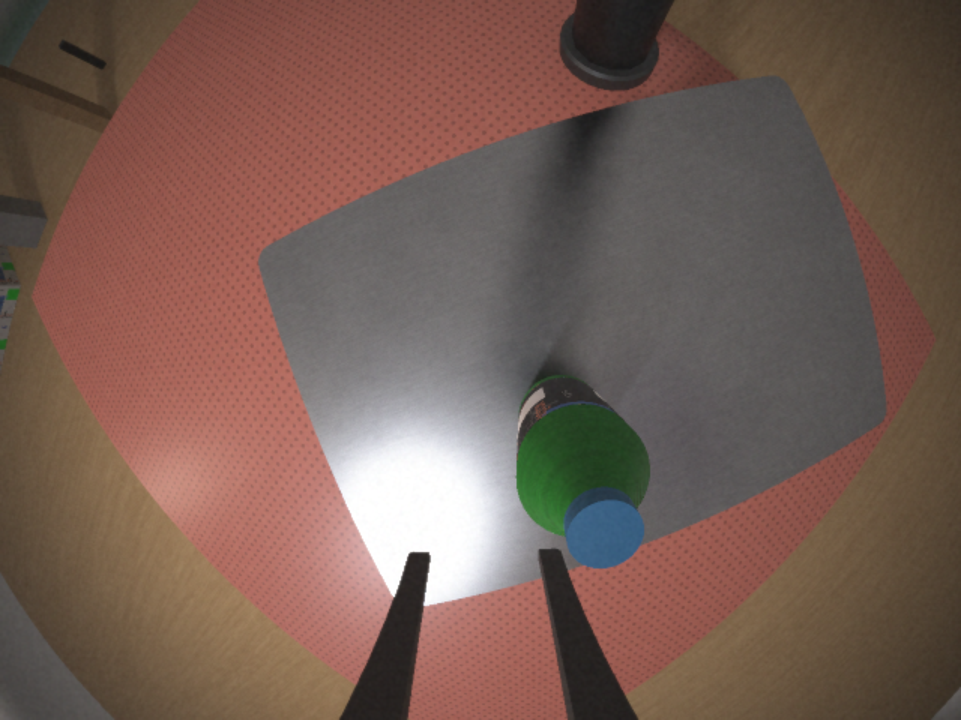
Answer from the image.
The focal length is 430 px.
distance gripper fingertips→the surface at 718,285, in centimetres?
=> 30.6 centimetres
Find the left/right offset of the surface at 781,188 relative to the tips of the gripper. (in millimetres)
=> 277 millimetres to the right
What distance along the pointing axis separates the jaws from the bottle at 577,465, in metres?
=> 0.050 metres
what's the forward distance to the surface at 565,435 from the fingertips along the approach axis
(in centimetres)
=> 6.9 centimetres
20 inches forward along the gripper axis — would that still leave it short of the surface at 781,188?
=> No
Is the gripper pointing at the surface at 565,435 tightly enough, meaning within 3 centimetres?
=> No
